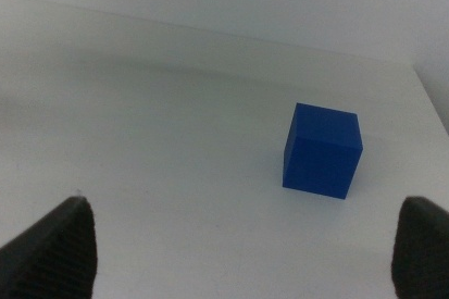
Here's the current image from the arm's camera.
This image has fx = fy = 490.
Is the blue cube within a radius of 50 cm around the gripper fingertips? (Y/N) Y
